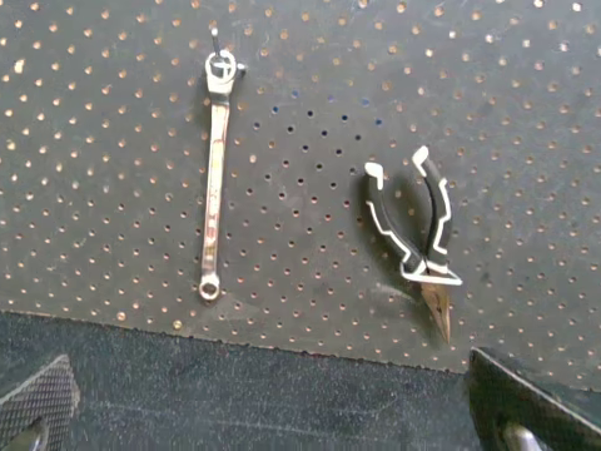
My fingers reach the pegboard seen at (x=39, y=104) once I move 18.9 centimetres to the left, 1.9 centimetres up and 24.2 centimetres forward.
The horizontal offset in the image from the tool tip to the pliers seen at (x=423, y=264) is 11.3 centimetres to the right.
The gripper is lined up with the wrench seen at (x=223, y=68) once it moves 4.3 centimetres to the left and 4.6 centimetres up.
